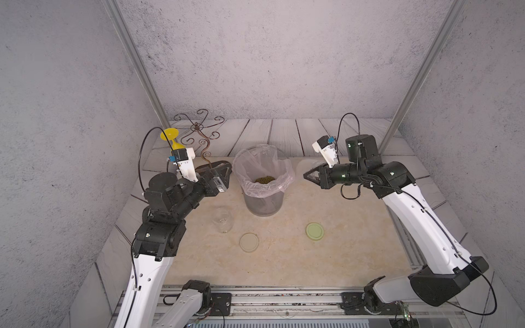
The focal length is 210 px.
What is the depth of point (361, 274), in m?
0.818
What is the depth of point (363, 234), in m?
0.928
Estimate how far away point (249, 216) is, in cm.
98.7
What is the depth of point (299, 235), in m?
0.922
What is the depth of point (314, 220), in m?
0.972
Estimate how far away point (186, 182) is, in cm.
57.2
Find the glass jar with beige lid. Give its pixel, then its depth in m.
(223, 222), 0.867 m
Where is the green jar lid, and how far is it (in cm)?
(314, 230), 92.6 cm
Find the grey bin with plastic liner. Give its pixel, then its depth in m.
(251, 163), 0.932 m
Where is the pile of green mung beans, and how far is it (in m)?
(267, 179), 1.028 m
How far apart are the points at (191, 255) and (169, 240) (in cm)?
51.0
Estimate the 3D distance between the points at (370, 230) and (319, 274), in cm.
31.9
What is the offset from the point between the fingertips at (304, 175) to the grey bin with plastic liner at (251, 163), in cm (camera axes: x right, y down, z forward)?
-19.2, -5.4, 26.4
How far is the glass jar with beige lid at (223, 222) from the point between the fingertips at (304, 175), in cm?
41.5
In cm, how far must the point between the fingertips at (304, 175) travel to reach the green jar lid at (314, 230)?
37.0
